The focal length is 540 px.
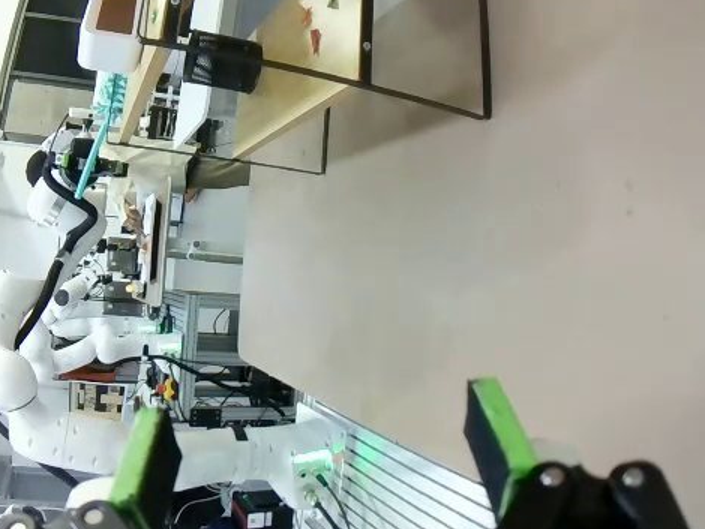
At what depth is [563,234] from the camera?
455 millimetres

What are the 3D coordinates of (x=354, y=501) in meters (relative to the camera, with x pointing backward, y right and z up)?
(-0.979, 0.011, -0.459)

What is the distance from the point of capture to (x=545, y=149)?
477 mm

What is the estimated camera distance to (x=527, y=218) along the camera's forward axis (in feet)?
1.621

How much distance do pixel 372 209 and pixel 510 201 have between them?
0.868ft

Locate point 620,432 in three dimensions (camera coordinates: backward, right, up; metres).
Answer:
(-0.381, 0.215, -0.134)

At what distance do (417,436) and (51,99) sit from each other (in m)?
5.241

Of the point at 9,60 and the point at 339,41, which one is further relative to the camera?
the point at 9,60

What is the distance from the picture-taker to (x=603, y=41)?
0.410 metres

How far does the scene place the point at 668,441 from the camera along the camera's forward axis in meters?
0.341

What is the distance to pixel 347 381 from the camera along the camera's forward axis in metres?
0.774

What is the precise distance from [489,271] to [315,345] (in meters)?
0.411

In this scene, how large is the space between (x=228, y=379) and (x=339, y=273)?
2061mm

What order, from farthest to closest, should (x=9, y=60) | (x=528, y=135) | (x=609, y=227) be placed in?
(x=9, y=60) > (x=528, y=135) > (x=609, y=227)

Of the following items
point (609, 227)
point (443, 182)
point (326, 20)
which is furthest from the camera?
point (443, 182)

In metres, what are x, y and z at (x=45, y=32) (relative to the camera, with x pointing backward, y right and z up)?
(-4.243, -2.915, 2.228)

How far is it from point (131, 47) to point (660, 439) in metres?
0.635

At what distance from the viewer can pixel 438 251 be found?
2.017 feet

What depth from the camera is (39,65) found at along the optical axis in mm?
4306

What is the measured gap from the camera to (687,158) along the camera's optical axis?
345 mm

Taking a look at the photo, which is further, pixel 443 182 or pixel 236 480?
pixel 236 480

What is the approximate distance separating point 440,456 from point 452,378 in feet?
0.298
